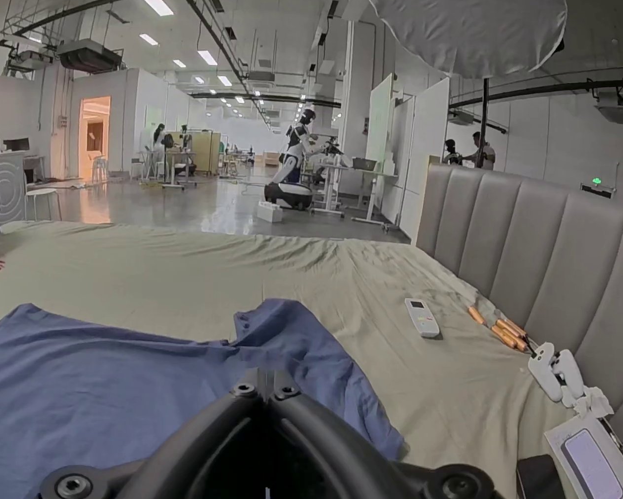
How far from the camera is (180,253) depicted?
75.4 centimetres

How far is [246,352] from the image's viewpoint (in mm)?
390

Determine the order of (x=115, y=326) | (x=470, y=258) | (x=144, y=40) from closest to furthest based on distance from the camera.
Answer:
(x=115, y=326) → (x=470, y=258) → (x=144, y=40)

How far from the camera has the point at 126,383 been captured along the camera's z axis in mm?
294

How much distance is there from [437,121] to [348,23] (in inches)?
174.90

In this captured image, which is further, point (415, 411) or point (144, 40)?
point (144, 40)

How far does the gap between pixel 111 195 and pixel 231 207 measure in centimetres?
237.7

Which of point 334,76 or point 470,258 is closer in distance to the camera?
point 470,258

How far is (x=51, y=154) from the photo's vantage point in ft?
15.237

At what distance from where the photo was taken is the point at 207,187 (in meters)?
5.382

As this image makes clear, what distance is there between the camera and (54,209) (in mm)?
1831

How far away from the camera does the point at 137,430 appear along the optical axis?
236 millimetres

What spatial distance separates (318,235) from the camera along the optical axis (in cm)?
304.4

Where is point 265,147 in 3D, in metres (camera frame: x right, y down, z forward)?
(-1.059, -2.434, 6.377)

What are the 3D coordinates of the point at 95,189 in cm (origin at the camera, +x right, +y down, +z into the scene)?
(-433.5, -125.7, 447.9)

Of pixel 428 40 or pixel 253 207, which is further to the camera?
pixel 253 207

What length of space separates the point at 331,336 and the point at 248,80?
7644 millimetres

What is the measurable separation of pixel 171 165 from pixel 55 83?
13.424ft

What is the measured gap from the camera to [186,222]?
3027mm

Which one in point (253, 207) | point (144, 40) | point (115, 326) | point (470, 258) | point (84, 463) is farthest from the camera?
point (144, 40)

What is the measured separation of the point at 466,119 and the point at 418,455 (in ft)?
32.714

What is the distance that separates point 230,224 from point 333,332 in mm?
2807

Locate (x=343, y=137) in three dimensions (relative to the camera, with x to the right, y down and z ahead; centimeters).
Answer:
(70.8, -231.1, 553.4)
